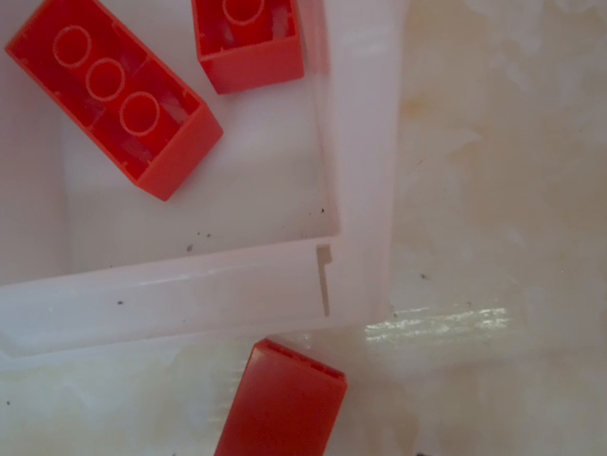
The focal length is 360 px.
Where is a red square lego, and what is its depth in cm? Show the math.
Location: (246, 24)
Edge pixels: (196, 34), (299, 23)
Size in pixels = √((299 − 196)² + (34 − 23)²) = 104 px
Actual size ≈ 3.2 cm
Distance from the camera = focal length × actual size / size in pixels = 360 × 3.2 / 104 = 11.1 cm
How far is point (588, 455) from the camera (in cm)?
11.3
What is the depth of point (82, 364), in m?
0.134
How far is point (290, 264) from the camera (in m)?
0.083
